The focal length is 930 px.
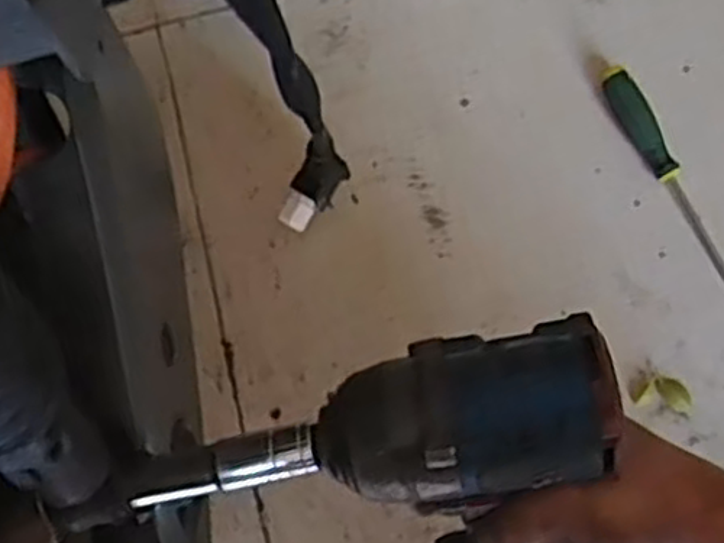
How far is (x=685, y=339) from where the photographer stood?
2.079 ft

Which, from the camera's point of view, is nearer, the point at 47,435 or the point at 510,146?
the point at 47,435

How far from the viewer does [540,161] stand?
0.680 metres

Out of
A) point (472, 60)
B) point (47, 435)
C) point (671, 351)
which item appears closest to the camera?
point (47, 435)

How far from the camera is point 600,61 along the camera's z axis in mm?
673

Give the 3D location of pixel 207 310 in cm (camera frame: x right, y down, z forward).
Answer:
(-10.8, 2.8, 68.6)

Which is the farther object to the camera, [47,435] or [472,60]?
[472,60]

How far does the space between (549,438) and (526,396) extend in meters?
0.018

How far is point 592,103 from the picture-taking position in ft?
2.200

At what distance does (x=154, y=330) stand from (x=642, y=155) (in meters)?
0.391

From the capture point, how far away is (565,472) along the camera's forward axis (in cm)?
35.0

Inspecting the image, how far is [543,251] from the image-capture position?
0.666 m

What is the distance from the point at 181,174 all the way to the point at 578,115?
0.295 m

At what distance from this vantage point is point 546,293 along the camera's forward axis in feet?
2.151

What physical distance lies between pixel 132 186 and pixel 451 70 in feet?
1.118

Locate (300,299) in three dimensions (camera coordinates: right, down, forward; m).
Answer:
(-0.042, 0.020, 0.677)

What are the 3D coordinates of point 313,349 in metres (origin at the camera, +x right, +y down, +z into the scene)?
(-0.032, 0.056, 0.667)

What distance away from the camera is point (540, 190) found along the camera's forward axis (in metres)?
0.676

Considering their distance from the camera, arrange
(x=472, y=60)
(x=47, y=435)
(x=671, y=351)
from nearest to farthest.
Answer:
(x=47, y=435) → (x=671, y=351) → (x=472, y=60)

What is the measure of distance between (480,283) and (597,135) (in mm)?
139

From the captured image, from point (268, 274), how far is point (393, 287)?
9.1 cm

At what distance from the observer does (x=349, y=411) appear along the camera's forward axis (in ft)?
1.190

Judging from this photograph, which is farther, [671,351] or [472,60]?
[472,60]
